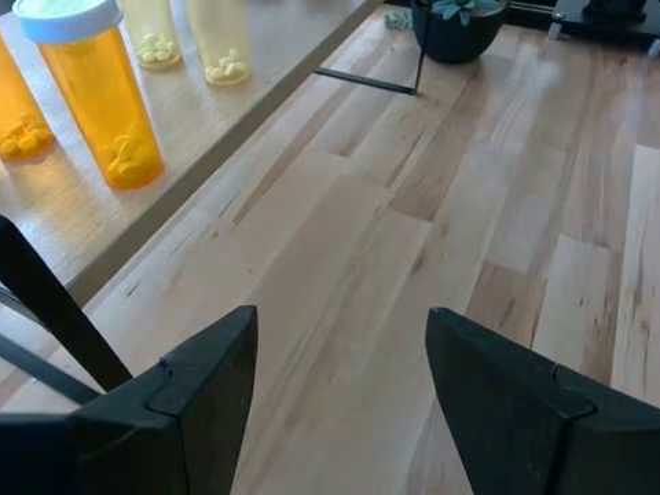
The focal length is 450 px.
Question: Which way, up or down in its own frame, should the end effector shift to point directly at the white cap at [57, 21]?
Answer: up

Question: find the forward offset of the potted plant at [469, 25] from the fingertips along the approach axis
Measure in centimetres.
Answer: 40.1

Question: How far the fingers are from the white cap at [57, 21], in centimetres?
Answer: 12.4

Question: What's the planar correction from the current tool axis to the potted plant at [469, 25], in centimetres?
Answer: right 14.9 and up 11.8

